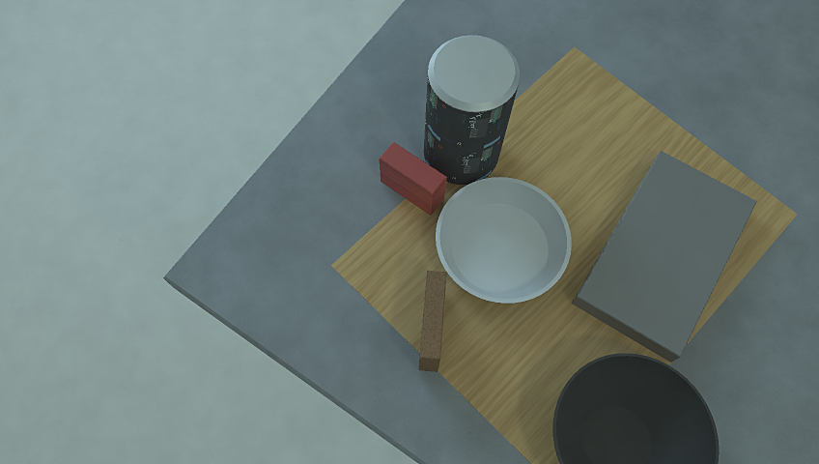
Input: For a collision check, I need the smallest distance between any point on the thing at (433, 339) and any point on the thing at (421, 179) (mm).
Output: 65
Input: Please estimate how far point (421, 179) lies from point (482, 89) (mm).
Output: 94
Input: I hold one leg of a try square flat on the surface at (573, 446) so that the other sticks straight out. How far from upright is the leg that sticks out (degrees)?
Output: 46
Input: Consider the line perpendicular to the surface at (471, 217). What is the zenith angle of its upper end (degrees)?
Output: 2
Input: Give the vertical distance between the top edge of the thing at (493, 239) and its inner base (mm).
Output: 21
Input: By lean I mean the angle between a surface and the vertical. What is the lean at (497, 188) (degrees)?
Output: 26
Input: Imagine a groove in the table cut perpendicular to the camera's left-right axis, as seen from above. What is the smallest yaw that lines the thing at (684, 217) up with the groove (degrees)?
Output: 32
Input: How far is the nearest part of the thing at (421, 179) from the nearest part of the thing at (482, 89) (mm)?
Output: 12
